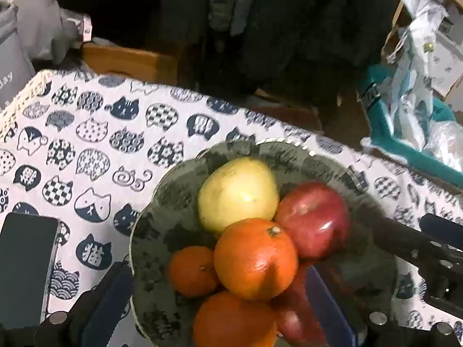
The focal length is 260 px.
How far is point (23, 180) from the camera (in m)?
0.24
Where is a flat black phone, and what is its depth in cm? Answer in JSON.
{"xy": [22, 273], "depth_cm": 19.2}
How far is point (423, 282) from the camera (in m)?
0.23
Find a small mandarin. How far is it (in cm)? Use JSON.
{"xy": [192, 271], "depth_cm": 20.0}
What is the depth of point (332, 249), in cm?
20.8
